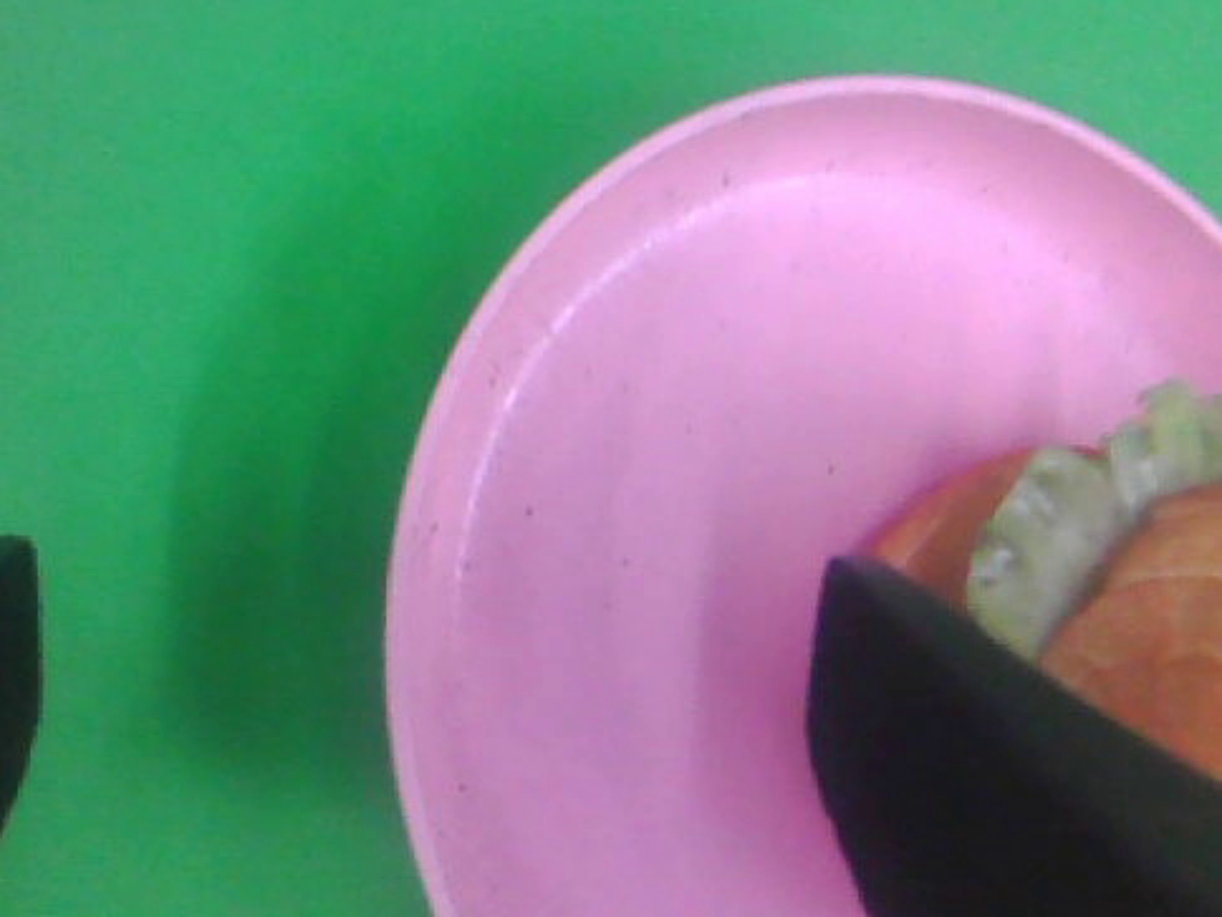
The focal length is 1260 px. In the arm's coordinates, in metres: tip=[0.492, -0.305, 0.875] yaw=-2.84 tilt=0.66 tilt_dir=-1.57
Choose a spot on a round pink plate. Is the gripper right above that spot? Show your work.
Round pink plate: pixel (695, 483)
Where the gripper would land: (307, 690)
Gap right in the picture ≈ 0.073 m
Gap up in the picture ≈ 0.038 m
Picture right, in the arm's axes = (cos(yaw), sin(yaw)) = (cos(-2.84), sin(-2.84)) = (-0.955, -0.297)
Picture up, in the arm's axes = (-sin(yaw), cos(yaw)) = (0.297, -0.955)
Move = gap right × picture right + gap up × picture up = 0.073 × (-0.955, -0.297) + 0.038 × (0.297, -0.955) = (-0.058, -0.058) m
Goal = tip + move = (0.492, -0.305) + (-0.058, -0.058) = (0.434, -0.363) m
Distance to move = √((-0.058)² + (-0.058)²) = 0.082 m
Lined up (within 0.02 m)? 0.082 ≥ 0.02, so no
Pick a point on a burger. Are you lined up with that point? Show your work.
Burger: pixel (1124, 572)
Where the gripper would land: (307, 690)
Gap right in the picture ≈ 0.121 m
Gap up in the picture ≈ 0.020 m
Picture right, in the arm's axes = (cos(yaw), sin(yaw)) = (cos(-2.84), sin(-2.84)) = (-0.955, -0.297)
Picture up, in the arm's axes = (-sin(yaw), cos(yaw)) = (0.297, -0.955)
Move = gap right × picture right + gap up × picture up = 0.121 × (-0.955, -0.297) + 0.020 × (0.297, -0.955) = (-0.110, -0.055) m
Goal = tip + move = (0.492, -0.305) + (-0.110, -0.055) = (0.382, -0.360) m
Distance to move = √((-0.110)² + (-0.055)²) = 0.123 m
Lined up (within 0.02 m)? 0.123 ≥ 0.02, so no
